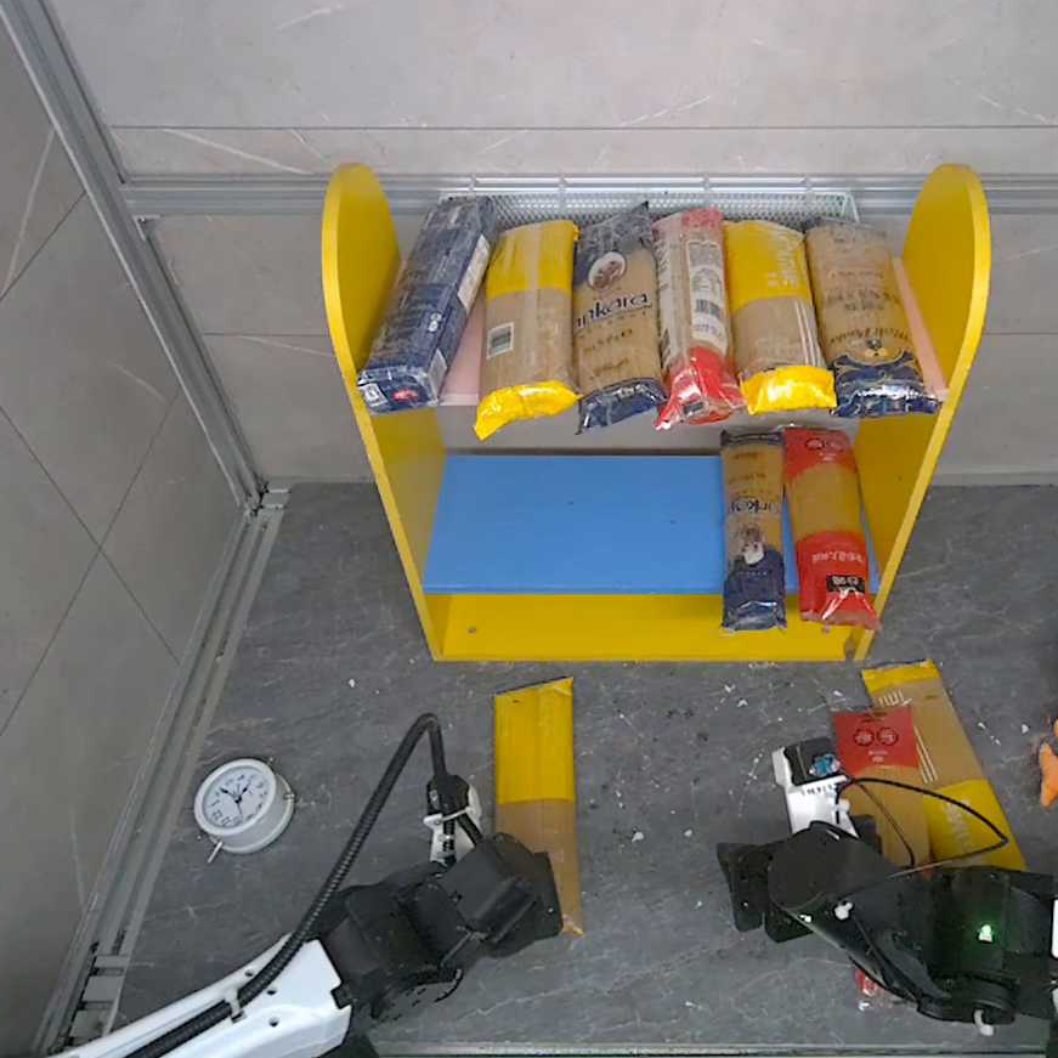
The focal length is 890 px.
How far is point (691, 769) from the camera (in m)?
0.96
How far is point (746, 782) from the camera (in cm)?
95.1
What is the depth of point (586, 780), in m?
0.95
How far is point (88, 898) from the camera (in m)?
0.92
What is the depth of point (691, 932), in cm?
85.4
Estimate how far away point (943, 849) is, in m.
0.89
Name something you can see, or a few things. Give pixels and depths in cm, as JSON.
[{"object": "blue bottom spaghetti bag", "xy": [876, 354], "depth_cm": 71.1}, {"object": "blue gold spaghetti bag", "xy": [756, 599], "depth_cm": 88.1}, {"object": "dark blue spaghetti box", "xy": [433, 282], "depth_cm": 75.4}]
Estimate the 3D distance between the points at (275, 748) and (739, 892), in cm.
56.6
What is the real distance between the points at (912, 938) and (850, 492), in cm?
54.8
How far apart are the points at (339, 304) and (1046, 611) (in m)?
0.89
